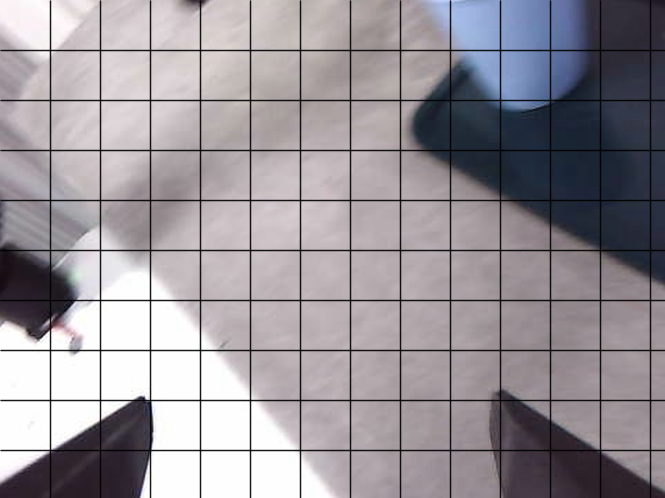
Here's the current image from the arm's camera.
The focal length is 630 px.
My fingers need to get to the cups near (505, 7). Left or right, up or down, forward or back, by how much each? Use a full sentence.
The three-part move needed to put the fingertips on the cups near (505, 7) is 90 millimeters right, 77 millimeters up and 230 millimeters forward.
